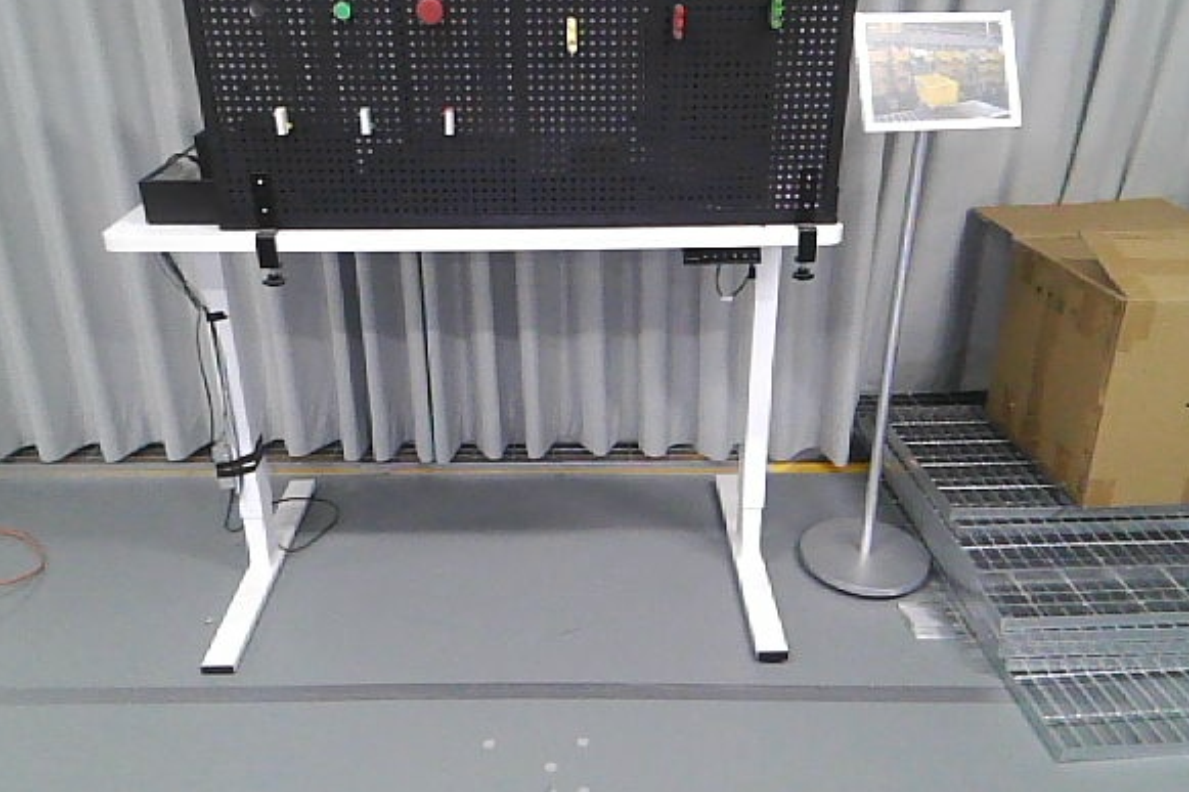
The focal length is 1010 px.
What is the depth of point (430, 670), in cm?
198.0
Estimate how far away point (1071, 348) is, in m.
2.034
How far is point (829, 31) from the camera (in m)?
1.532
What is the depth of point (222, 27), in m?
1.520
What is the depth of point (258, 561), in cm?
219.9
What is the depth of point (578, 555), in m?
2.225
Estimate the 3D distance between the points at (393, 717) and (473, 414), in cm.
95.0
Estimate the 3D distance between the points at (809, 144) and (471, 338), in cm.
112.5
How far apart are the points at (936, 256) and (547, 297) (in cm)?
97.1
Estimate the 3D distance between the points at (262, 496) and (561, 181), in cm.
100.6
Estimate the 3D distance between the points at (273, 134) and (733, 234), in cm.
73.8
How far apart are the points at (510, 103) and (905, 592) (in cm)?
131.9
